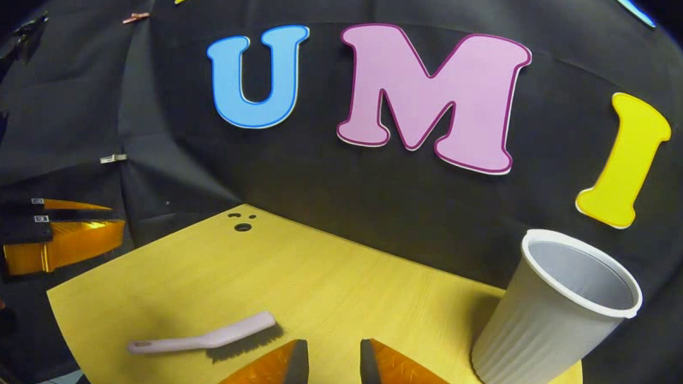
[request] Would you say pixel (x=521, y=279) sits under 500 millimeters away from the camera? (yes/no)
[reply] yes
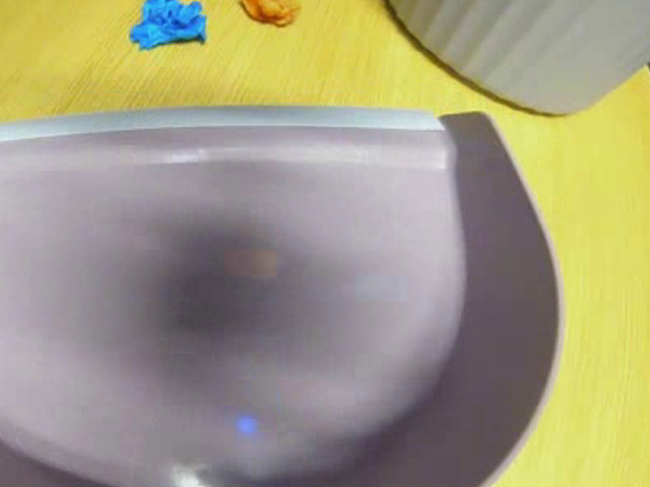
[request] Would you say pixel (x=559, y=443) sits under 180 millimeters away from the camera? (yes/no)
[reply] no
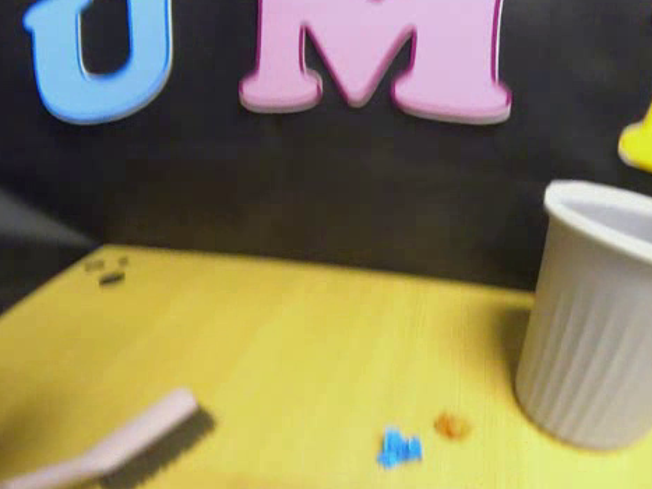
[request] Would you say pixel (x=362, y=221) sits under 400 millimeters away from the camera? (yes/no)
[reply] no
